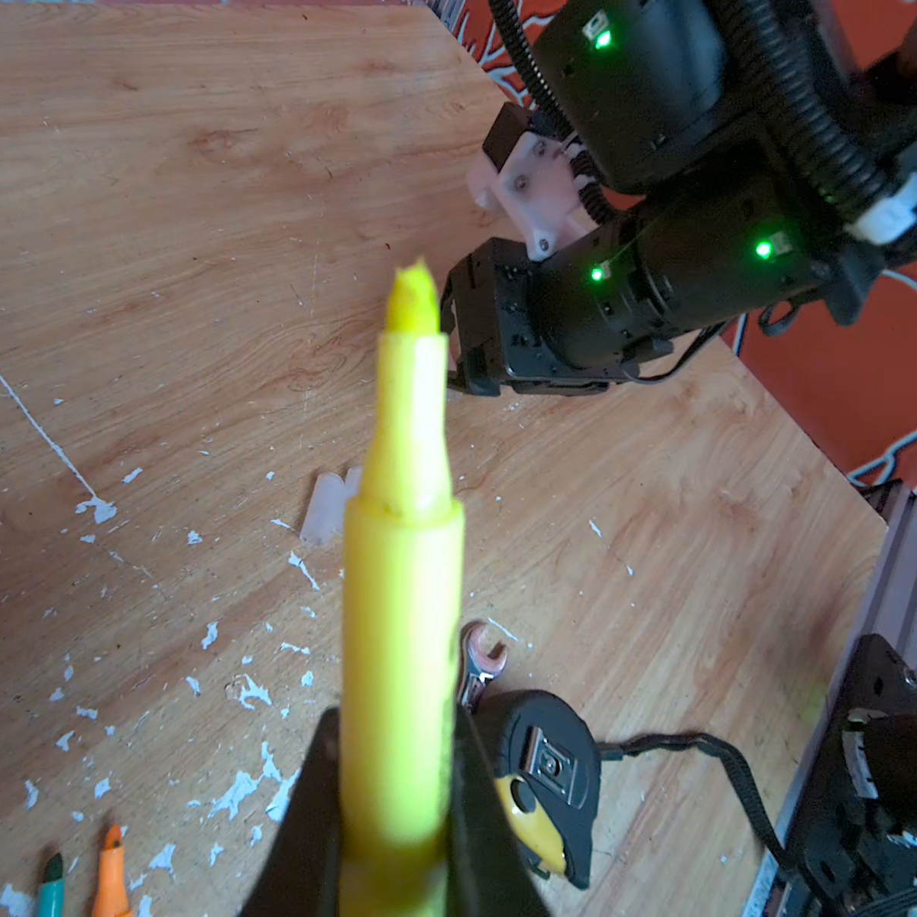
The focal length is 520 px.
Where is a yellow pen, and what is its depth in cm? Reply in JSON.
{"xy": [403, 513], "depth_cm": 5.8}
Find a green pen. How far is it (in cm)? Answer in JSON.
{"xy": [52, 886], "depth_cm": 18.0}
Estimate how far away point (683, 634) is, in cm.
33.6
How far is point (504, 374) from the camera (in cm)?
23.8
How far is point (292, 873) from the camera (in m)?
0.06
